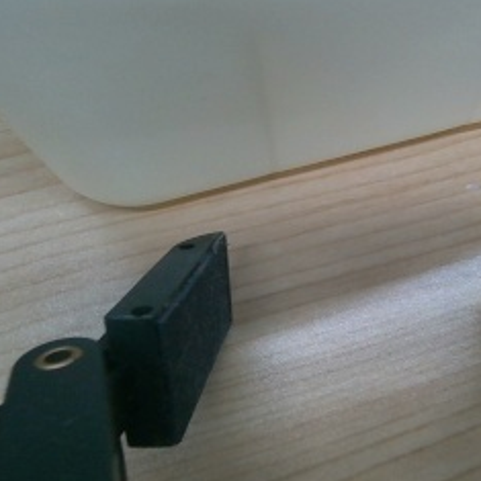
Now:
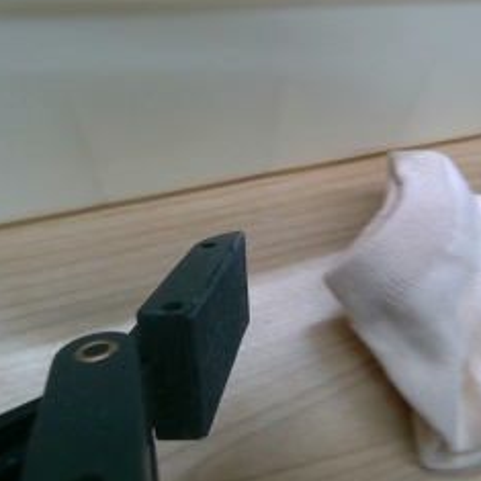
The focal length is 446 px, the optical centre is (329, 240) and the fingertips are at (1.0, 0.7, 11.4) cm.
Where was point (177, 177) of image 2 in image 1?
[361, 136]
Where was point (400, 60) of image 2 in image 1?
out of view
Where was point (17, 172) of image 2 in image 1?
[186, 140]
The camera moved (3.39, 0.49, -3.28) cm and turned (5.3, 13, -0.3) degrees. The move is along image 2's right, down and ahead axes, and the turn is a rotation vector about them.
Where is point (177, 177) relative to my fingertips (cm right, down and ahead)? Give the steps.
In image 1: (361, 136)
Lens distortion: small
With the camera's turn undone = (361, 136) rotated by (-5.3, -13, 0.3) degrees = (260, 178)
Shift in x = 260 − 177 = 83 px
Pixels from centre = 260 − 329 = -69 px
Depth = (focal length × move right − pixels from centre × move ahead) / shift = (446 × 3.39 − (-69) × (-3.28)) / 83 = (1511.94 − 226.32) / 83 = 1285.62 / 83 = 15.5 cm
Right of the camera = (x − centre x) × depth / focal length = (177 − 329) × 15.5 / 446 = -5.3 cm
Down from the camera = (y − centre y) × depth / focal length = (177 − 240) × 15.5 / 446 = -2.2 cm
Offset = (right, down, depth) − fingertips = (-5.3, -2.2, 15.5) − (1.0, 0.7, 11.4) = (-6.3, -2.9, 4.1) cm
If I closed now, would that point be between the fingertips? no
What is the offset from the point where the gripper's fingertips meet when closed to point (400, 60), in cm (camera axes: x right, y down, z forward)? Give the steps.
In image 1: out of view, so can't triangulate
Depth ≈ 14.8 cm
Right of the camera = (x − centre x) × depth / focal length = (400 − 329) × 14.8 / 446 = 2.4 cm
Down from the camera = (y − centre y) × depth / focal length = (60 − 240) × 14.8 / 446 = -6.0 cm
Offset = (right, down, depth) − fingertips = (2.4, -6.0, 14.8) − (1.0, 0.7, 11.4) = (1.4, -6.7, 3.4) cm
If I closed now, would that point be between the fingertips? no
